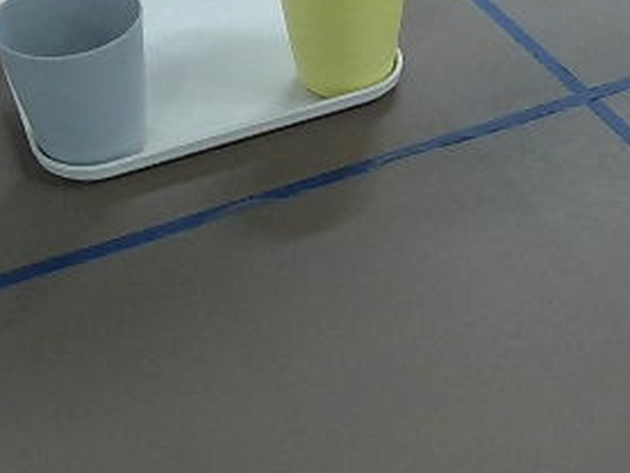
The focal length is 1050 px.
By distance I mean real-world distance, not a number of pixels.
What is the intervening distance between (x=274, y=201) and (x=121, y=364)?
0.411 feet

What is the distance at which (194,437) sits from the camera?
1.469 feet

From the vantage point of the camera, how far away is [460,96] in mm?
613

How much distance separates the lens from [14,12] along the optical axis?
0.550 meters

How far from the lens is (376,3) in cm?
56.3

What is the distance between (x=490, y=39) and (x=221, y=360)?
29.5 cm

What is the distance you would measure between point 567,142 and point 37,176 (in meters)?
0.292

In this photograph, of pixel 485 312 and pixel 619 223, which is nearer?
pixel 485 312

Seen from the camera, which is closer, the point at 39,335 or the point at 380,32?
the point at 39,335

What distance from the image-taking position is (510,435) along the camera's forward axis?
1.445ft

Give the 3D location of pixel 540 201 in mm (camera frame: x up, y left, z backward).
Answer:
(18, -117, -543)

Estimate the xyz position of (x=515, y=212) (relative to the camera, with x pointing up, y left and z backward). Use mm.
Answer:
(12, -103, -538)

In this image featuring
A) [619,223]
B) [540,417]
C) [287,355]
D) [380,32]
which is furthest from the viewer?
[380,32]

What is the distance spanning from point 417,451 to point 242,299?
11.7 cm

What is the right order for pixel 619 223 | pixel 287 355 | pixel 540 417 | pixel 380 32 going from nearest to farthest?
pixel 540 417, pixel 287 355, pixel 619 223, pixel 380 32

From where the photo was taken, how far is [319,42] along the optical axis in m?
0.581

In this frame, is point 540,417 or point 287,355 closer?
point 540,417

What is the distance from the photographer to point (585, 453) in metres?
0.432

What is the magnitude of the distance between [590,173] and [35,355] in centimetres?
29.7

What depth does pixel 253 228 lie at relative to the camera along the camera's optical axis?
539 millimetres

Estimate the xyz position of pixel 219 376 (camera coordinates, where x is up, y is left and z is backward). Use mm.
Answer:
(-62, 42, -470)

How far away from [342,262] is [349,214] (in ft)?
0.114

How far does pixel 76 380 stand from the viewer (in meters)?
0.473
